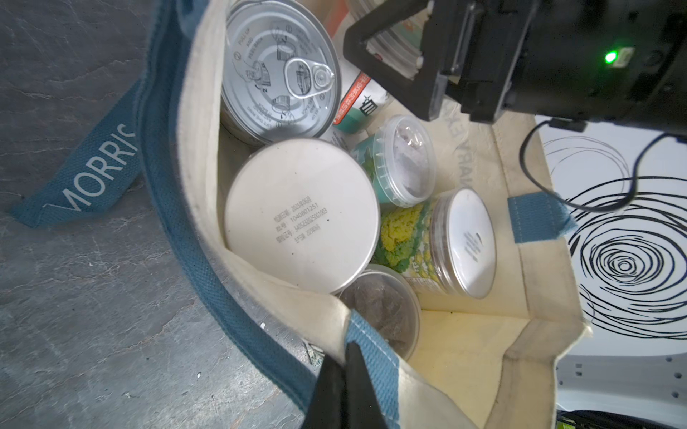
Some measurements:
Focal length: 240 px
Suppose you drive the end effector forward by 60 millimetres. Would you still come up short of the pull-tab jar seen at (278, 74)? Answer: Yes
Need to align with the pull-tab jar seen at (278, 74): what's my horizontal and vertical correction, in mm? Roughly is fine. Don't use digits. Answer: Thirty-eight millimetres left and ninety-four millimetres up
What is the projected distance from the fingertips to the seed jars seen at (301, 215) along the approach direction, in mm? Roughly is fine. Don't use digits. Answer: Fifty-two millimetres
Determine the vertical component, in the gripper camera image, of the seed jars seen at (301, 215)'s offset from the gripper's pointing line. Report lengths in mm. Roughly is fine. Don't use digits. Answer: Thirty-one millimetres up
What's the horizontal offset of the seed jars seen at (301, 215) from the tool tip in this view, in mm? Roughly is fine. Don't use digits. Answer: Twenty-one millimetres left
